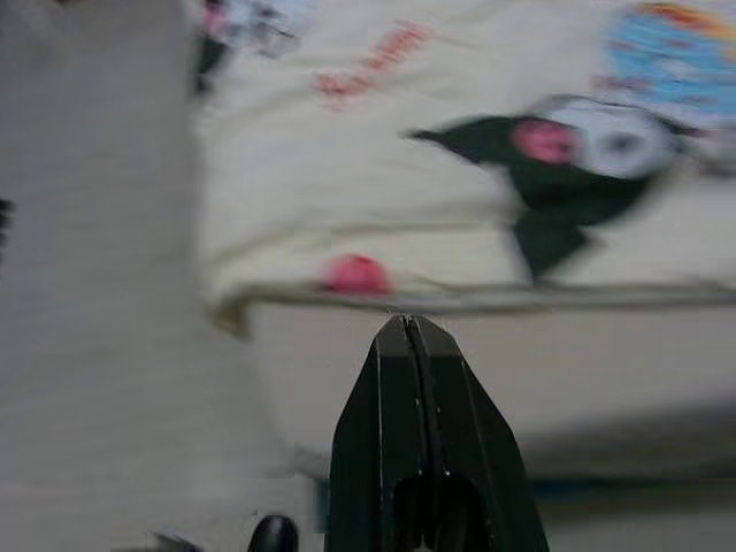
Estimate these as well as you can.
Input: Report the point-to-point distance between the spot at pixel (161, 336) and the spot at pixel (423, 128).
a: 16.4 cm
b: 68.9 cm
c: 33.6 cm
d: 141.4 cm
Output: b
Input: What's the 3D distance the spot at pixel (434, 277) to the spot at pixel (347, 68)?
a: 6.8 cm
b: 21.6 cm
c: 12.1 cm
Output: b
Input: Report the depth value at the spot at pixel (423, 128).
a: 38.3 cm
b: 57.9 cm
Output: a
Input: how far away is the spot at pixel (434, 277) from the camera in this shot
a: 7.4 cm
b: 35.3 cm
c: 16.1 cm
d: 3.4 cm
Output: b
